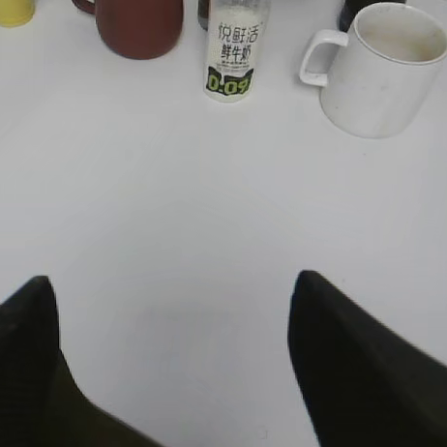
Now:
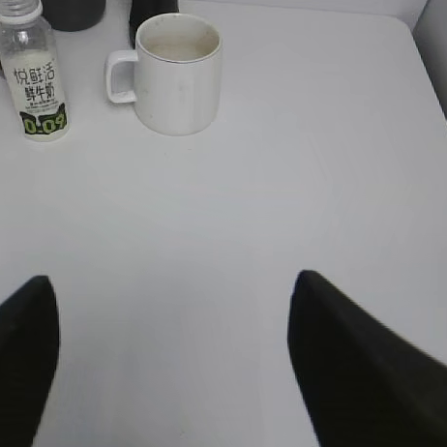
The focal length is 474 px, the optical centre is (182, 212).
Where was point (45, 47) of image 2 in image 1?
[257, 8]
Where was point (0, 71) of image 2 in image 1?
[203, 19]
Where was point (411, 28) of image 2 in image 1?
out of view
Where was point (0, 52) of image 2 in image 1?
[213, 2]
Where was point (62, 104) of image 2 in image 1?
[251, 70]
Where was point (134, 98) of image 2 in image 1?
[326, 83]
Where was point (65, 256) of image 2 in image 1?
[204, 221]
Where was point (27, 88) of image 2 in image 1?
[225, 45]
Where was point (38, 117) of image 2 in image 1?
[224, 76]
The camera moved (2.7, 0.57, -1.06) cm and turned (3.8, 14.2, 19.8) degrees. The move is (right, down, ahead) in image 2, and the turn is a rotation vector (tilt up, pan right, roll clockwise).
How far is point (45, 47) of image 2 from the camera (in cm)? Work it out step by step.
In image 1: (257, 8)
Lens distortion: small
Corrected for the turn = (257, 8) rotated by (-3.8, -14.2, -19.8) degrees = (74, 49)
Shift in x = 74 - 45 = 29 px
Pixels from centre = 74 - 182 = -108 px
Depth = (focal length * move right - pixels from centre * move ahead) / shift = (474 * 2.7 - (-108) * (-1.06)) / 29 = (1279.8 - 114.48) / 29 = 1165.32 / 29 = 40.2 cm
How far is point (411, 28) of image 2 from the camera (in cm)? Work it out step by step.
In image 1: out of view, so can't triangulate
Depth by eye ≈ 65.6 cm
